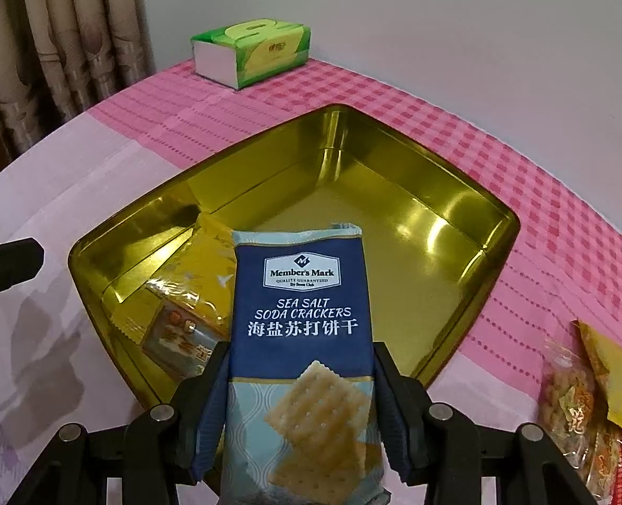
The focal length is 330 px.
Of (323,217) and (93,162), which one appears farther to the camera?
(93,162)

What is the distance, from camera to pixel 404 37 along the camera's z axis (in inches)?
13.47

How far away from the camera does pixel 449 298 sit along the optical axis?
20.6cm

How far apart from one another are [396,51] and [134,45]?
65.5cm

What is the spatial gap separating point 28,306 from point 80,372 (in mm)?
77

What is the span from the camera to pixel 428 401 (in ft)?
0.261

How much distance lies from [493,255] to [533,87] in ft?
0.802

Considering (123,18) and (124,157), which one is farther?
(123,18)

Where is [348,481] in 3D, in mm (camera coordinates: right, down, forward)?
(12, 71, 83)

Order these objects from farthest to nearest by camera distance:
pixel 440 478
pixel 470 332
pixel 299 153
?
pixel 299 153 > pixel 470 332 > pixel 440 478

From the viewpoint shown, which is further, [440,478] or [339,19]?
[339,19]

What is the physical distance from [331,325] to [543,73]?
381 mm

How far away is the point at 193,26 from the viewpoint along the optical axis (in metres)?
0.525

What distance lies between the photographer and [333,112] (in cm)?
25.1

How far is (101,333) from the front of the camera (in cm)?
12.0

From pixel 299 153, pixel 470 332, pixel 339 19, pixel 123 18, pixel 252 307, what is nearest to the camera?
pixel 252 307

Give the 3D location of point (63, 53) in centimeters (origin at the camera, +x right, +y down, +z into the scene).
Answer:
(-56.0, -47.0, 47.9)

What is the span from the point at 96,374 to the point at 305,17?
1.659 feet

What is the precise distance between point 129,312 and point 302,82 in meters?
0.344

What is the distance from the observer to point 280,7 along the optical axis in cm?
40.4

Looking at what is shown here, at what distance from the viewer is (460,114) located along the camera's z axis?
366mm

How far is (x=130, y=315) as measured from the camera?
0.168m

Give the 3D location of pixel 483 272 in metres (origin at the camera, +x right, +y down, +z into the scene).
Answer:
(0.126, 0.013, 0.215)
